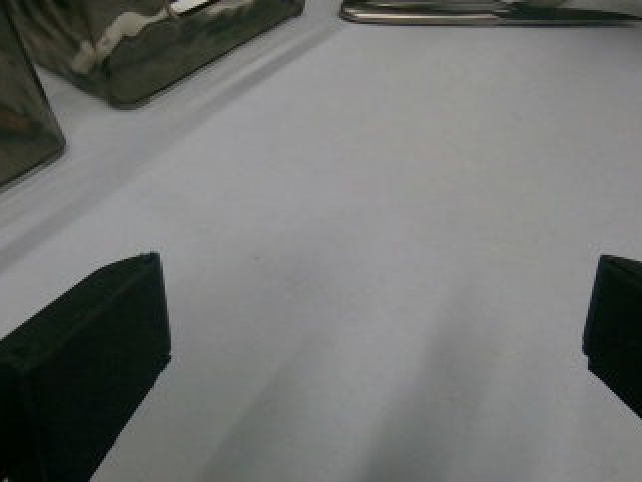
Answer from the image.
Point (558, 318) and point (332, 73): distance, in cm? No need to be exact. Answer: Approximately 17cm.
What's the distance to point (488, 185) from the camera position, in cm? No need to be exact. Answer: Approximately 20cm.
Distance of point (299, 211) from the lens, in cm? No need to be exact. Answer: Depth: 18cm.
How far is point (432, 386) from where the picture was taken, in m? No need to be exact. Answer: 0.14m or so.
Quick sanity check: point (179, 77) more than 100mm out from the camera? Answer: Yep.
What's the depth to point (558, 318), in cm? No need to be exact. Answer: 16cm, roughly.
